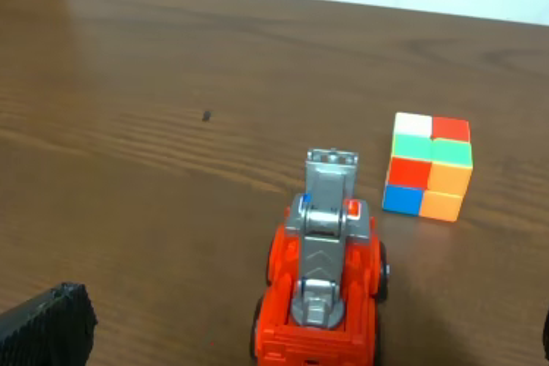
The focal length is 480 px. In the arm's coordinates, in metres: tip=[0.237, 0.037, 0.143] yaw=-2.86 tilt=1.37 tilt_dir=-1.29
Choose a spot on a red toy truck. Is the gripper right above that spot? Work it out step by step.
Red toy truck: at (325, 292)
Going straight down, the gripper lands: below the image
Offset right in the image ≈ 0.009 m
Offset up in the image ≈ 0.072 m
Image right, in the arm's axes = (cos(yaw), sin(yaw)) = (cos(-2.86), sin(-2.86)) = (-0.961, -0.278)
Image up, in the arm's axes = (-sin(yaw), cos(yaw)) = (0.278, -0.961)
Move = offset right × image right + offset up × image up = 0.009 × (-0.961, -0.278) + 0.072 × (0.278, -0.961) = (0.011, -0.072) m
Goal = tip + move = (0.237, 0.037) + (0.011, -0.072) = (0.248, -0.035) m
Distance to move = √(0.011² + (-0.072)²) = 0.073 m
Lined up (within 0.02 m)? 0.073 ≥ 0.02, so no
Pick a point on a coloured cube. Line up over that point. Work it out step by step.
Coloured cube: at (428, 164)
Going straight down, the gripper lands: below the image
Offset right in the image ≈ 0.074 m
Offset up in the image ≈ 0.169 m
Image right, in the arm's axes = (cos(yaw), sin(yaw)) = (cos(-2.86), sin(-2.86)) = (-0.961, -0.278)
Image up, in the arm's axes = (-sin(yaw), cos(yaw)) = (0.278, -0.961)
Move = offset right × image right + offset up × image up = 0.074 × (-0.961, -0.278) + 0.169 × (0.278, -0.961) = (-0.024, -0.183) m
Goal = tip + move = (0.237, 0.037) + (-0.024, -0.183) = (0.213, -0.146) m
Distance to move = √((-0.024)² + (-0.183)²) = 0.185 m
Lined up already (within 0.02 m)? 0.185 ≥ 0.02, so no
